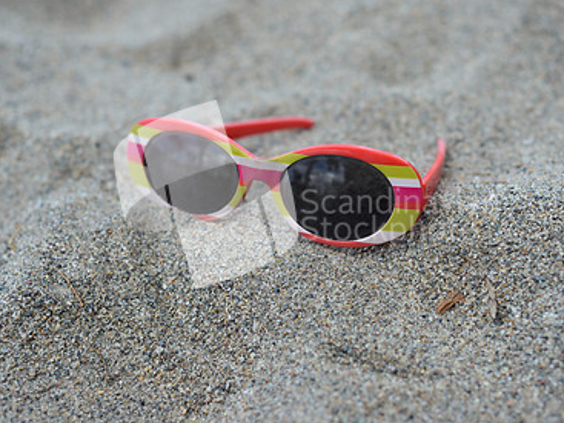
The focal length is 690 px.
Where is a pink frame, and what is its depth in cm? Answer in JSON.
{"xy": [275, 169], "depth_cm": 27.8}
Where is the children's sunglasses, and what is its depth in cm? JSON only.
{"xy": [291, 179], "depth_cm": 27.6}
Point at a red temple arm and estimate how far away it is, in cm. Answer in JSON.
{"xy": [265, 126], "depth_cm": 32.9}
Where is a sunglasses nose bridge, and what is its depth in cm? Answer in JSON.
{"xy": [260, 173], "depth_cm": 28.1}
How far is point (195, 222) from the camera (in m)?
0.290
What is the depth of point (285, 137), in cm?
34.1
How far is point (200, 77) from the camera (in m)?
0.384
